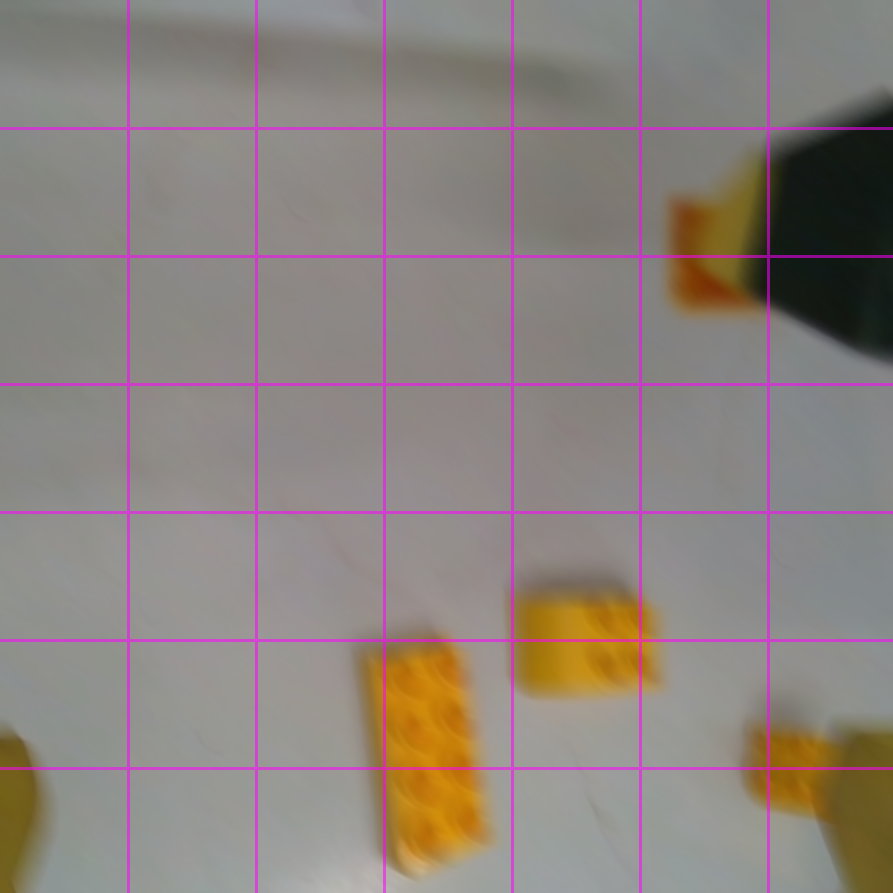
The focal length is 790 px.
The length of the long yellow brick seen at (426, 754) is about 62 millimetres.
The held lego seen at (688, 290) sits 235 millimetres from the camera.
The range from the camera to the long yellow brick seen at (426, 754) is 239 millimetres.
